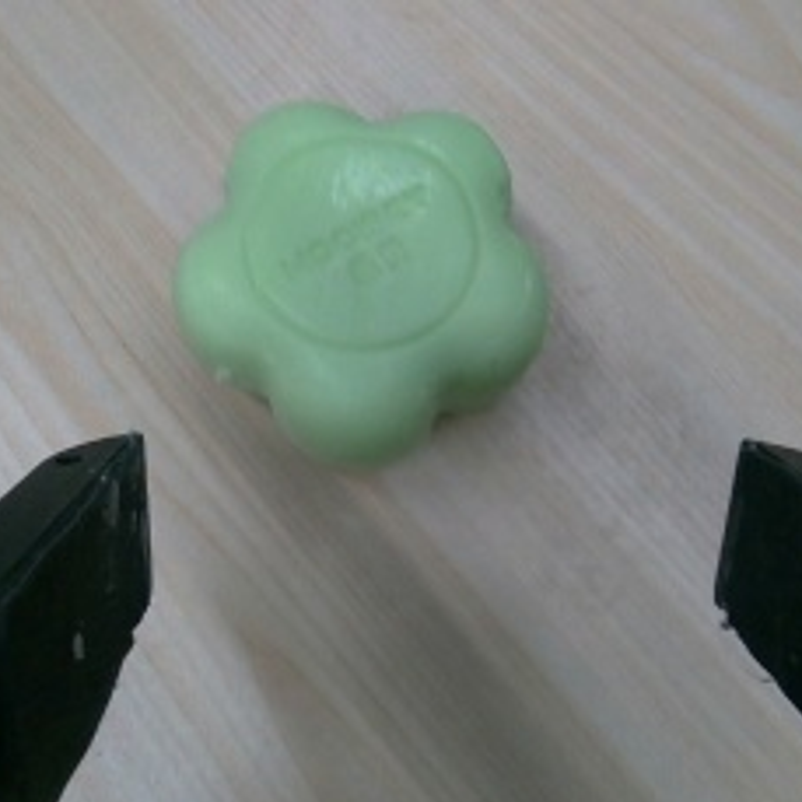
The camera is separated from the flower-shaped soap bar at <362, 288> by 124 mm.
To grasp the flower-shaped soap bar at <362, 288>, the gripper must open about 63 mm.
